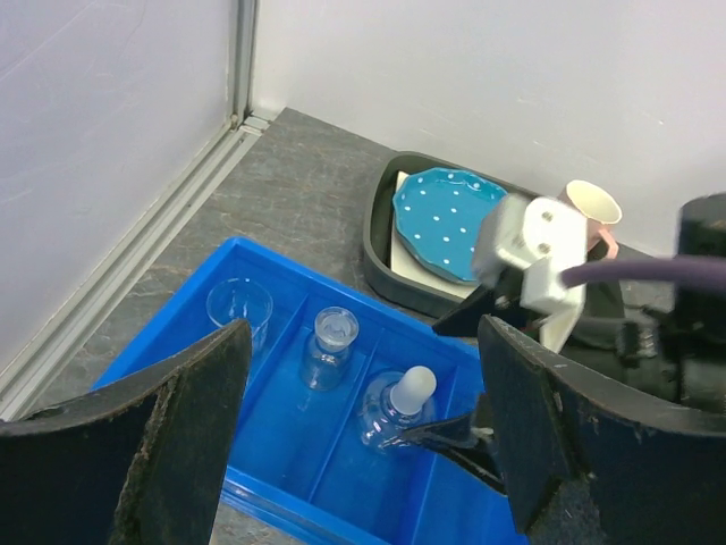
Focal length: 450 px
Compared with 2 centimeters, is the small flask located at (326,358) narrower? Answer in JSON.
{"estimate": false}

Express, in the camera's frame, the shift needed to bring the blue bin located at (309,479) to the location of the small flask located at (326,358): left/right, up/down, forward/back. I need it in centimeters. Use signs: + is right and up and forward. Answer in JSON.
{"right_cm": 1.4, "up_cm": 10.5, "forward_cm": 0.8}

